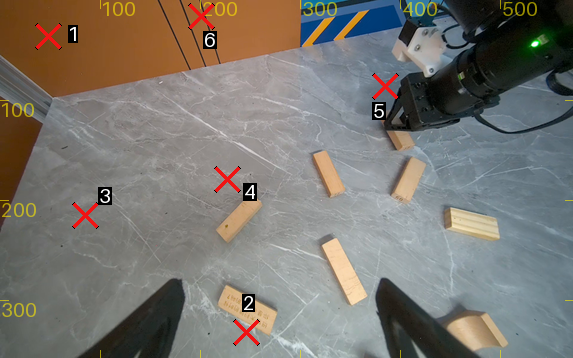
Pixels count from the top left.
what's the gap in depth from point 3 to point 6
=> about 0.069 m
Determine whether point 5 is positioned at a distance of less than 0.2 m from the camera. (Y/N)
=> N
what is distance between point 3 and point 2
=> about 0.323 m
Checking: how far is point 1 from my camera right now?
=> about 0.380 m
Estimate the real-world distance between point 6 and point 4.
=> about 0.319 m
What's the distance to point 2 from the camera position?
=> about 0.256 m
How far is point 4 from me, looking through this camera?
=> about 0.355 m
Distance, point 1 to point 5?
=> about 0.671 m
